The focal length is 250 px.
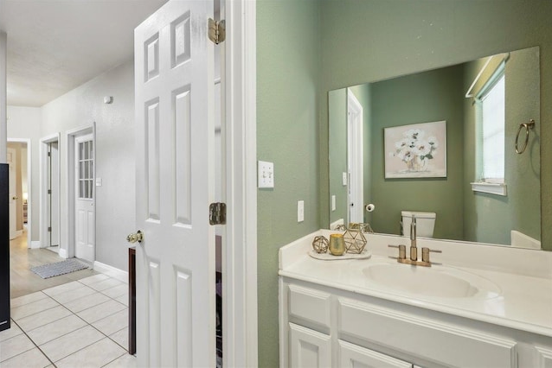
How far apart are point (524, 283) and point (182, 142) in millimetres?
1542

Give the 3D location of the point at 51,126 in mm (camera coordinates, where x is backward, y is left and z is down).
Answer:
(-4708, 4158, -1067)

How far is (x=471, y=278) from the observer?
110 cm

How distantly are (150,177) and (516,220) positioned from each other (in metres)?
1.75

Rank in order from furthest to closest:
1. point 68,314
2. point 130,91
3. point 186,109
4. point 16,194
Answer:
point 16,194
point 130,91
point 68,314
point 186,109

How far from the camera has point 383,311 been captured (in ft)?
3.10

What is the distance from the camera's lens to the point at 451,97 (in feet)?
4.34

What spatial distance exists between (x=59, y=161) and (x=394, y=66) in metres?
5.34

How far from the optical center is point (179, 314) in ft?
3.81

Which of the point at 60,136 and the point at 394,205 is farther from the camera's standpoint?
the point at 60,136

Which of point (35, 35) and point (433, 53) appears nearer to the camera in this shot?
point (433, 53)

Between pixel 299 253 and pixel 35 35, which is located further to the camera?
pixel 35 35

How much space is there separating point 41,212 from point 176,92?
18.4ft

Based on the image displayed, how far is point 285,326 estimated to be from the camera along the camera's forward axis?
118cm

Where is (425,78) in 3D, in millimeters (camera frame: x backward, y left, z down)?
(-1358, -797, -567)

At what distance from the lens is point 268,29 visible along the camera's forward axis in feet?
3.79

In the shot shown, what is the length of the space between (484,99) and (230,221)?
135 centimetres

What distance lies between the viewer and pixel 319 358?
1073 mm

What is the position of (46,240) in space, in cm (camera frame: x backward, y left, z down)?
(-492, 444, 109)

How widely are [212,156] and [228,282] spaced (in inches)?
20.2

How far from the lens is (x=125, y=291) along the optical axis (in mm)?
2922

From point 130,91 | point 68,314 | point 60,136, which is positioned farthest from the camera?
point 60,136

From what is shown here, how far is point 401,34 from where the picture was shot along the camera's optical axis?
4.53ft
